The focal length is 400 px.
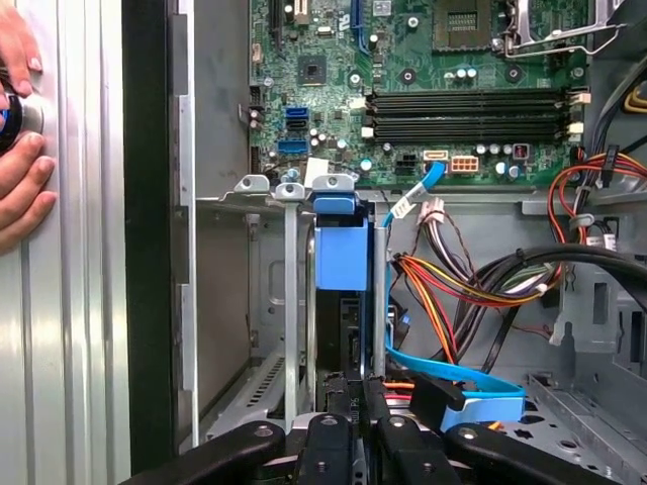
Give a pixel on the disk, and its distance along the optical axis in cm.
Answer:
(340, 321), 17.1 cm

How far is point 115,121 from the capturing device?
1.118ft

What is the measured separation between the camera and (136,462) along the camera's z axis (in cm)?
16.2

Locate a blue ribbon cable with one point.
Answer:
[489, 384]

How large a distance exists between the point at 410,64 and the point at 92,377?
37.4cm

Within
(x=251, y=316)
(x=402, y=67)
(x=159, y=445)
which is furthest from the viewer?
(x=251, y=316)

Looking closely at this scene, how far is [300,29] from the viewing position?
0.987 feet

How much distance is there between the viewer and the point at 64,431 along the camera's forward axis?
358 mm

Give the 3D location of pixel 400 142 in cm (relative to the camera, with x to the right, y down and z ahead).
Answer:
(5.7, -7.7, 29.4)

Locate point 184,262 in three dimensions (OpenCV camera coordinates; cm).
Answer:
(-5.7, 0.6, 16.4)

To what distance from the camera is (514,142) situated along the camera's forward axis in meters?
0.285

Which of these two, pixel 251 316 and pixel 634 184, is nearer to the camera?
pixel 634 184

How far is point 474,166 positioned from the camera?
284 mm

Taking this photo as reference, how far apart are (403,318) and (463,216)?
0.295 feet

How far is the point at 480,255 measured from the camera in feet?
0.997

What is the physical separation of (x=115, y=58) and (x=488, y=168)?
319 mm

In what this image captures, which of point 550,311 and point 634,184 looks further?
point 550,311

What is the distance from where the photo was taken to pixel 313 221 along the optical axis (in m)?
0.175

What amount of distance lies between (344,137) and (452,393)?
8.48 inches
